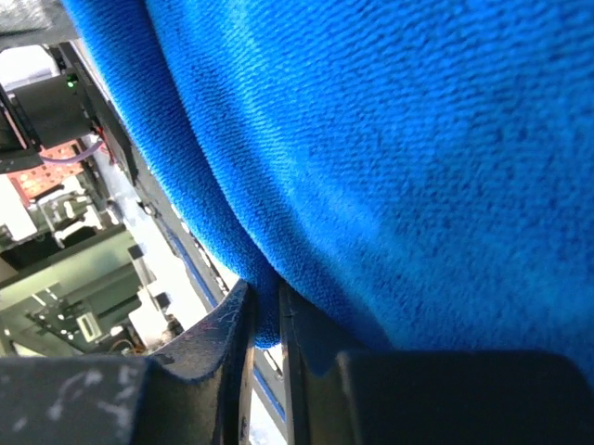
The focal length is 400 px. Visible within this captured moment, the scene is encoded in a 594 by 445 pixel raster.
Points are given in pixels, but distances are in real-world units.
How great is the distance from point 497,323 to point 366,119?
45 mm

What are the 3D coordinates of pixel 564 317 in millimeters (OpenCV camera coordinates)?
(42, 15, 64)

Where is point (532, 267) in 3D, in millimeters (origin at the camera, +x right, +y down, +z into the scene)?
(37, 7, 64)

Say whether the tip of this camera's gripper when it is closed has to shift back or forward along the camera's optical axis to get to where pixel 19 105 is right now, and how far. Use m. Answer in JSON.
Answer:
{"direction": "forward", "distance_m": 0.221}

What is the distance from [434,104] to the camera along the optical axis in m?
0.064

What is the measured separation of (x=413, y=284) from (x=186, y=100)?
8.1 cm

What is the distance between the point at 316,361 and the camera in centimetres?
7.0

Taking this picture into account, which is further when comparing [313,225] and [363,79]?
[313,225]

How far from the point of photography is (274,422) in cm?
36.7

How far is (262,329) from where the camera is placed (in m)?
0.131

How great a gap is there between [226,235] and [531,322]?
0.281 feet

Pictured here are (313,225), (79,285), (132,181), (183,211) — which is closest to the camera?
(313,225)

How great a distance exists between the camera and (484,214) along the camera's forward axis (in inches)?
2.61

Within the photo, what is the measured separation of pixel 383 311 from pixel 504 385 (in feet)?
0.209

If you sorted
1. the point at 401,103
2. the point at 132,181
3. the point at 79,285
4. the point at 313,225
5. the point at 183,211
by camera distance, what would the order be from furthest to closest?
the point at 79,285, the point at 132,181, the point at 183,211, the point at 313,225, the point at 401,103

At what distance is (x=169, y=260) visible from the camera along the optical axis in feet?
1.584

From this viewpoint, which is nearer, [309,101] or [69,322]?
[309,101]

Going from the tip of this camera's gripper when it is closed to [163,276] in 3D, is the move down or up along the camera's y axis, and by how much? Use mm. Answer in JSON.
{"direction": "down", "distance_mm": 66}

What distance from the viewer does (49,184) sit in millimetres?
876

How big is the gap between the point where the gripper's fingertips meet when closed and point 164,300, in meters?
0.686

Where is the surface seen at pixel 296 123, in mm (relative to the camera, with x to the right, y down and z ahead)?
(0, -22, 92)

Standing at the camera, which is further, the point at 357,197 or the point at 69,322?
the point at 69,322

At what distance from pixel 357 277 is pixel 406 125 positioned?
0.136 ft

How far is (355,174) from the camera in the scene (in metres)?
0.084

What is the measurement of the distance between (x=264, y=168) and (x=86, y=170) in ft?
2.651

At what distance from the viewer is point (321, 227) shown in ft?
0.334

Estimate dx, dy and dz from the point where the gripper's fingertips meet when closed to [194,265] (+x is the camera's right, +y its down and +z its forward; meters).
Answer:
(-0.086, 0.019, 0.222)
